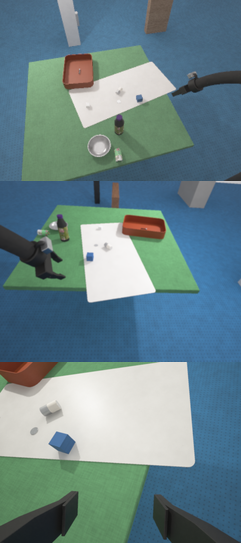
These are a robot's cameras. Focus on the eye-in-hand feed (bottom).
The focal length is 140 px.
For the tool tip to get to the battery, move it 0.184 meters left, 0.163 meters up and 0.247 meters forward.
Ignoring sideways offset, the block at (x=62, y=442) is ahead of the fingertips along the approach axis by 0.159 meters.
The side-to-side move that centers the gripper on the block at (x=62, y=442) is 0.116 meters left.
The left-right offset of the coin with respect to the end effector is 0.229 meters left.
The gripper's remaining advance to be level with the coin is 0.248 meters.
